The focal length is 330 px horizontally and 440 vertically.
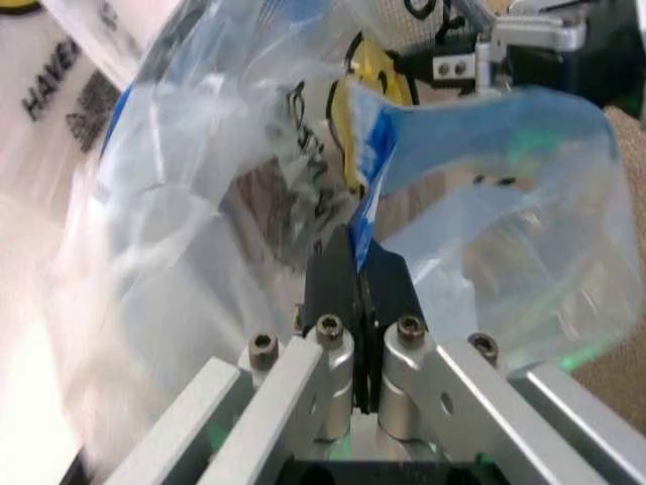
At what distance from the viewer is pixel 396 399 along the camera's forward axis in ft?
0.304

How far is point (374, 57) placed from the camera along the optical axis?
8.51 inches

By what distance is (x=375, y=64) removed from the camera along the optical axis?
8.50 inches

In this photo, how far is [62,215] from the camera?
1.193 feet

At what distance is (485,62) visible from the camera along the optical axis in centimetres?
19.1

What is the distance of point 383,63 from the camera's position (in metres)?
0.217

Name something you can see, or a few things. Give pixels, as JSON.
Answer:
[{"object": "garbage bag", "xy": [182, 231]}]

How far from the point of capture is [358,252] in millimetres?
122
